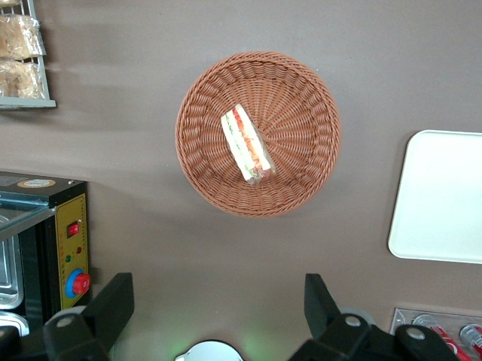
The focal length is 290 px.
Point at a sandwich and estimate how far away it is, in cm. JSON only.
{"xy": [245, 147], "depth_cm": 48.0}
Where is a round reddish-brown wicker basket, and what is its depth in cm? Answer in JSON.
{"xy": [302, 181], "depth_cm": 56.1}
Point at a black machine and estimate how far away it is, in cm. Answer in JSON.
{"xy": [46, 241], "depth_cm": 51.2}
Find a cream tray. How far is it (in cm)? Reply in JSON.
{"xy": [443, 195], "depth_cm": 57.9}
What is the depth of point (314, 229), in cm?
61.3
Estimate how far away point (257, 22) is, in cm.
52.2
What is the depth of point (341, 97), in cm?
54.4
